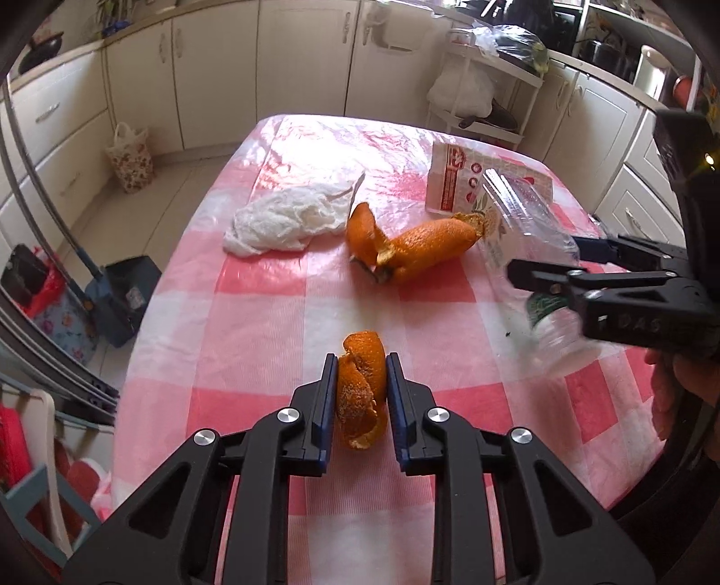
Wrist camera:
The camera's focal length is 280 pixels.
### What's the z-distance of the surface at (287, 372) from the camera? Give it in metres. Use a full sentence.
Seen from the camera, the surface at (287, 372) lies at a depth of 0.125 m.

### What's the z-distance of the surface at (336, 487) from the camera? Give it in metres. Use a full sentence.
Seen from the camera, the surface at (336, 487) lies at a depth of 0.095 m.

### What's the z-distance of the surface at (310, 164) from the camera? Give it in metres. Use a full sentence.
Seen from the camera, the surface at (310, 164) lies at a depth of 0.250 m.

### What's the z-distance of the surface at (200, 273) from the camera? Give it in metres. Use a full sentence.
Seen from the camera, the surface at (200, 273) lies at a depth of 0.152 m.

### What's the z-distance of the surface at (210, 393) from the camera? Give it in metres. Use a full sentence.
Seen from the camera, the surface at (210, 393) lies at a depth of 0.110 m.

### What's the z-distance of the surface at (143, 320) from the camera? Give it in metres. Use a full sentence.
Seen from the camera, the surface at (143, 320) lies at a depth of 0.126 m.

